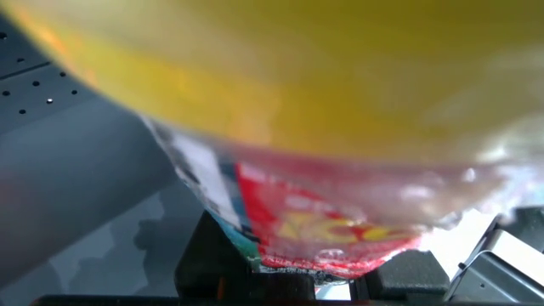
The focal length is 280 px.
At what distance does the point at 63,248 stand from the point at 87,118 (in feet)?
0.42

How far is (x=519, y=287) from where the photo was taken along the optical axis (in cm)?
40.8

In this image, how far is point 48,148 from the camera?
239 millimetres

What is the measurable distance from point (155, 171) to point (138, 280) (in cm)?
9.1

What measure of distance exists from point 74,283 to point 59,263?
0.02 m

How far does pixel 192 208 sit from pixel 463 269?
43.8 centimetres

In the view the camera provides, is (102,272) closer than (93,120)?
Yes

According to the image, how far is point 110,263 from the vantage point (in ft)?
0.65

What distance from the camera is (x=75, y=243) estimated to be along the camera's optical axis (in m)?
0.20

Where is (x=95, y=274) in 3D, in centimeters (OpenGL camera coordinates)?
(-12.3, -8.4, -19.1)

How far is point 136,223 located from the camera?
0.711 ft

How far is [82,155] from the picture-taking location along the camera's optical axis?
24.2 cm

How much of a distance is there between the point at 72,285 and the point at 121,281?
0.098 ft

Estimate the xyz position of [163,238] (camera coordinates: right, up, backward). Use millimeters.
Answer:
(-85, -65, -215)

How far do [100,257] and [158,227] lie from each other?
4.3cm

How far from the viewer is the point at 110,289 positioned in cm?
18.9

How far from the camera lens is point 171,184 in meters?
0.24

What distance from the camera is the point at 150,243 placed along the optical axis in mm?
211

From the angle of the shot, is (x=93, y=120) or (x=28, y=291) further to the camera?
(x=93, y=120)

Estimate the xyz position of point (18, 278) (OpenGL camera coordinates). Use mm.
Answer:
(-167, -81, -181)
